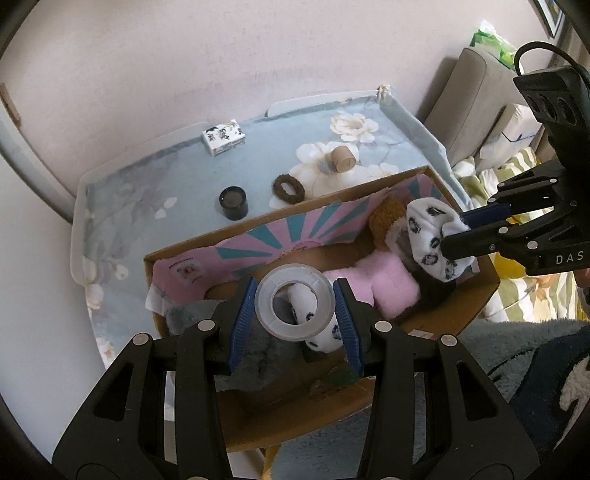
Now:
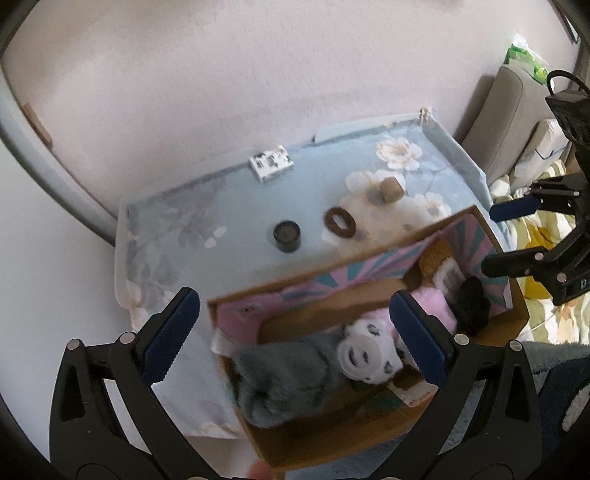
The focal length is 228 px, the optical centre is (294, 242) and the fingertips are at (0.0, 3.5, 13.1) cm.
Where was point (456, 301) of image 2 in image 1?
[415, 266]
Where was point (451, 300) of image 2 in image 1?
[410, 264]
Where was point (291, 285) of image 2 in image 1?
[226, 238]
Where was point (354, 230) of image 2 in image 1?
[302, 196]
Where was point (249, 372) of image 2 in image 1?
[177, 327]
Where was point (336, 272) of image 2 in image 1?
[275, 226]
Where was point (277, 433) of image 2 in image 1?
[232, 412]
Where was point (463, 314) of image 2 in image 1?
[423, 276]
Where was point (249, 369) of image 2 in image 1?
[178, 323]
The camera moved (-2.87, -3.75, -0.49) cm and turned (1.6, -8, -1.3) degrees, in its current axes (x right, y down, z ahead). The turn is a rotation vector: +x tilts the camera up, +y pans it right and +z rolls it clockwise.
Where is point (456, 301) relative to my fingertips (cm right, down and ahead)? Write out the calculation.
Same point in image 1: (415, 266)
Lens distortion: too large to triangulate
Depth: about 23.8 cm
Right of the camera: about 21.4 cm
Down from the camera: about 7.9 cm
Offset = (right, down, depth) - fingertips = (21.4, 7.9, 23.8) - (0.0, 3.5, 13.1) = (21.4, 4.4, 10.7) cm
Between the fingers? no
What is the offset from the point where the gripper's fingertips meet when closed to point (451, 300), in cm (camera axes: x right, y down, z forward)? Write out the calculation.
Same point in image 1: (410, 264)
Lens distortion: too large to triangulate
Depth: about 24.1 cm
Right of the camera: about 20.8 cm
Down from the camera: about 7.7 cm
Offset = (right, down, depth) - fingertips = (20.8, 7.7, 24.1) - (0.0, 3.5, 13.1) = (20.8, 4.2, 11.0) cm
Between the fingers? no
